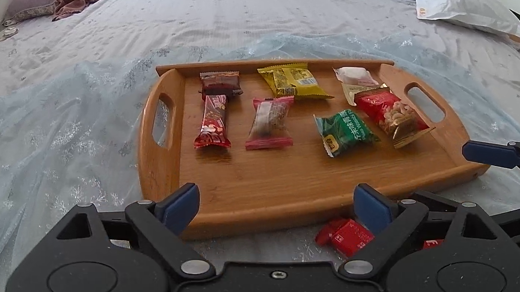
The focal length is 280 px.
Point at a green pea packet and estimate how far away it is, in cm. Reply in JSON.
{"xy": [344, 132], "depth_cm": 27.8}
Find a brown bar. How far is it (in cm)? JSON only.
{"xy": [221, 82], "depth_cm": 33.6}
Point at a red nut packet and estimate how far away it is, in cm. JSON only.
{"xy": [390, 112], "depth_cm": 29.5}
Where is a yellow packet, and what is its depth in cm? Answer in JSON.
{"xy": [292, 80], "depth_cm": 36.2}
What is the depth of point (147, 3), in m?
0.754
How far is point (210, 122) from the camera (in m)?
0.279
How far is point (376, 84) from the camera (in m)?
0.383
